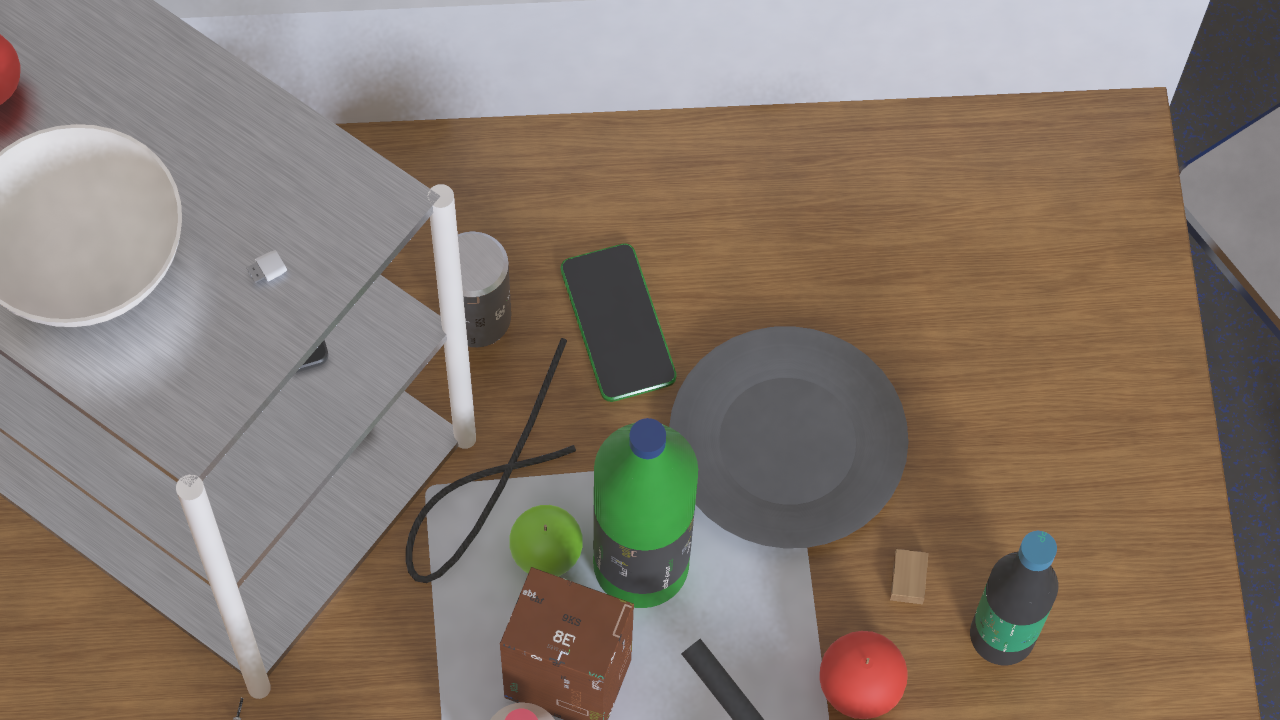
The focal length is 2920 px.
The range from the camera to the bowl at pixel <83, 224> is two hundred twenty-four centimetres.
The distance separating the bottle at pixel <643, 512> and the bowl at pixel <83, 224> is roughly fifty-three centimetres.
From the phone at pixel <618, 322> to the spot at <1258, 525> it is one hundred twenty-one centimetres.
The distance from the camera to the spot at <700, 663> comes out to two hundred fifty-one centimetres.
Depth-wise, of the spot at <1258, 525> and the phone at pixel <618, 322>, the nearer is the phone at pixel <618, 322>.
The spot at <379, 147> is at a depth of two hundred eighty-four centimetres.
